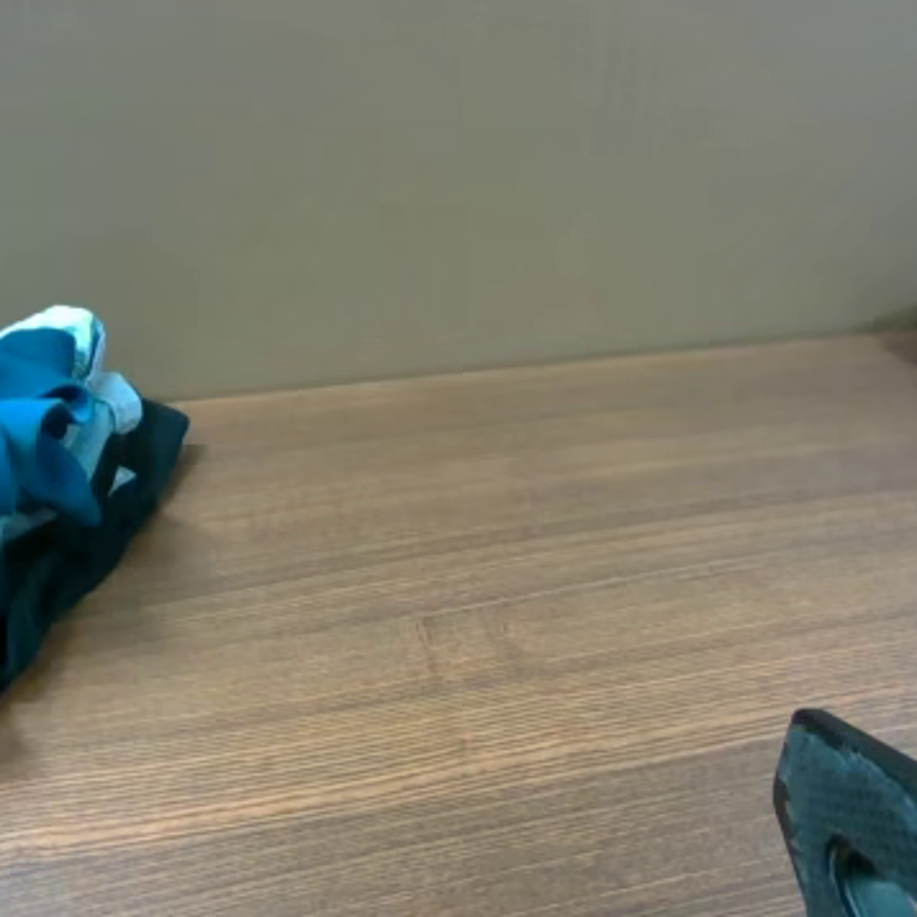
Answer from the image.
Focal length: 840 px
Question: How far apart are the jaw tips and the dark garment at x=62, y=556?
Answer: About 34 cm

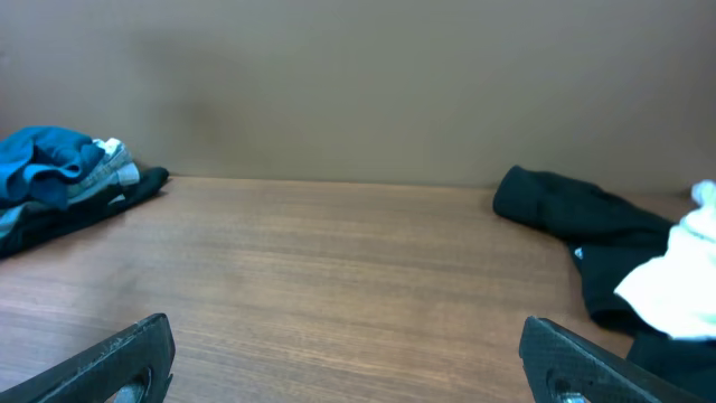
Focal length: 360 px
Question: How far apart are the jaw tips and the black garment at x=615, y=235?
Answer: About 41 cm

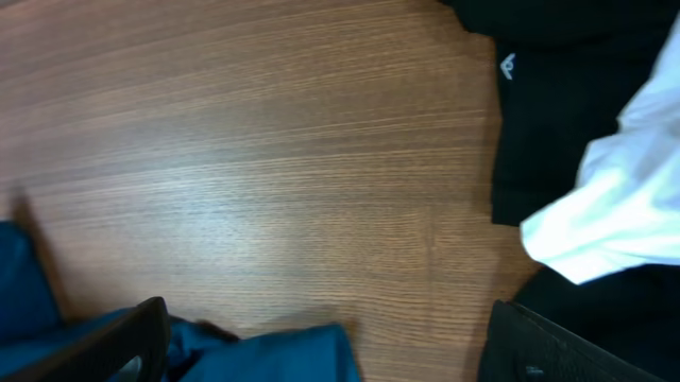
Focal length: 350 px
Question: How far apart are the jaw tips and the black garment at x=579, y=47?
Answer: About 23 cm

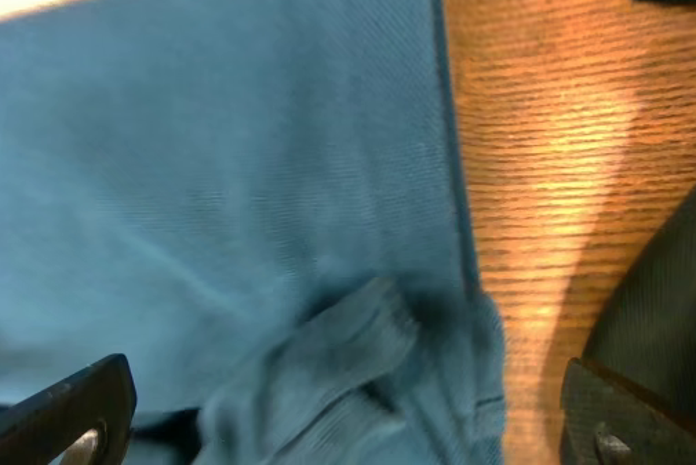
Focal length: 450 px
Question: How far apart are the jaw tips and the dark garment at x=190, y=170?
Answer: About 9 cm

